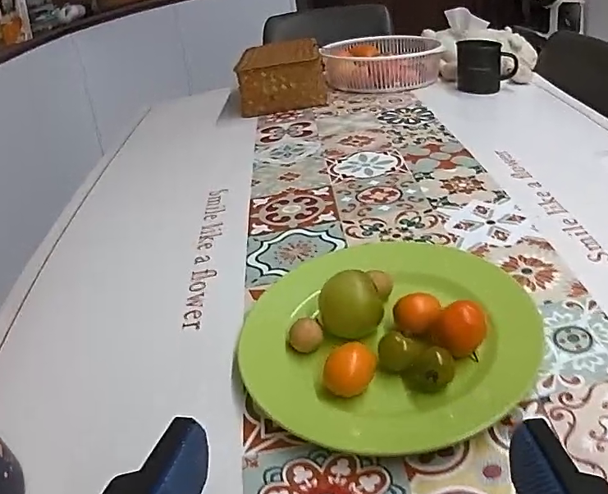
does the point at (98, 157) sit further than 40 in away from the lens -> yep
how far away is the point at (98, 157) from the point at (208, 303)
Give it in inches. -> The distance is about 67.0 in.
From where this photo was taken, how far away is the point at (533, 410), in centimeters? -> 29.0 cm.
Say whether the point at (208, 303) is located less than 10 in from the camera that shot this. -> nope
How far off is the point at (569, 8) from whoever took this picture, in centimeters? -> Estimated at 179.4 cm.
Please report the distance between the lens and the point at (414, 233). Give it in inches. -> Around 19.3 in.
